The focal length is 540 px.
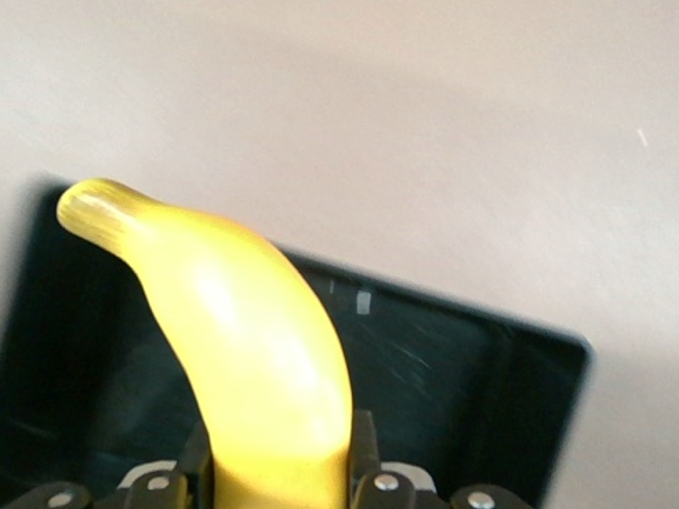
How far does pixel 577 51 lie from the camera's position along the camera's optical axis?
1.251 ft

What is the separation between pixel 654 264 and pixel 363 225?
0.209 meters

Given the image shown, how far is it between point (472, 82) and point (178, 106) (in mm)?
210

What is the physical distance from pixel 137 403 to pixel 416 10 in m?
0.347

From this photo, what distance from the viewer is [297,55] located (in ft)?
1.242

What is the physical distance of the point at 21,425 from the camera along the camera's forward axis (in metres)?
0.344

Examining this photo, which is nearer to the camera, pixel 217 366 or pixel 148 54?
pixel 217 366

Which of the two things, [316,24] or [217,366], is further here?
[316,24]

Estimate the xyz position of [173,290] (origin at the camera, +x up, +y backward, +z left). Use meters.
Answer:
(-0.008, -0.123, 0.039)

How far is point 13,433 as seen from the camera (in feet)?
1.112

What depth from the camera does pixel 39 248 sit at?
1.018ft

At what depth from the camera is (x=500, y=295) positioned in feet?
1.263

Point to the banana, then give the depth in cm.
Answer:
[246, 334], 11.9 cm

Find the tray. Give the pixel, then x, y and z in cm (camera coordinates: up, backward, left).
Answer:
[467, 363], at (-7.8, -38.5, -9.1)

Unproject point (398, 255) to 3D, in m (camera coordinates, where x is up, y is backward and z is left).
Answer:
(-0.001, -0.383, -0.041)

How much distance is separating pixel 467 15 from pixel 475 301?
7.95 inches

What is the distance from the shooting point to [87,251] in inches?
14.51

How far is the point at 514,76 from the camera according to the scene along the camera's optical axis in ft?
1.250
